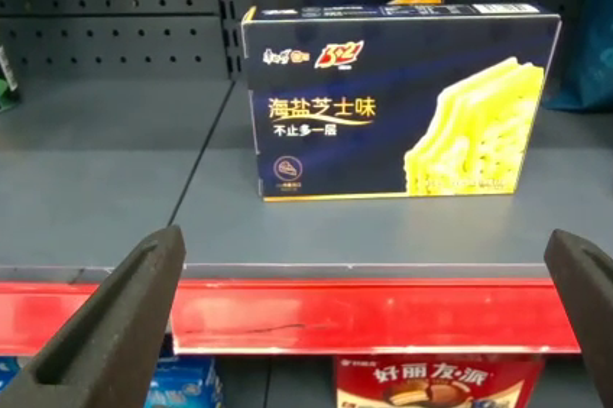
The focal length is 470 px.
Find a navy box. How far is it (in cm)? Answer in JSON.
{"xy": [402, 106], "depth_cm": 28.0}
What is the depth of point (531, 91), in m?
0.278
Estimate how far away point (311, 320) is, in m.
0.261
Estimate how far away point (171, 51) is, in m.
0.471
